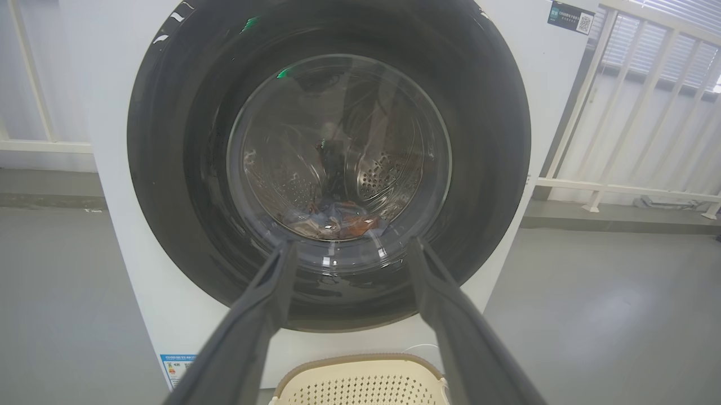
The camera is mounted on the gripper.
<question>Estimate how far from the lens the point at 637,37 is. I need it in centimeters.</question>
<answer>around 114.8 cm</answer>
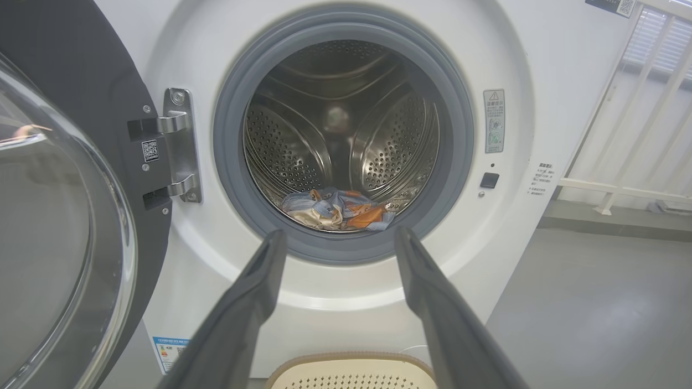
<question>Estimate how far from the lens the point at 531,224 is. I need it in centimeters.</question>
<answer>around 38.5 cm</answer>
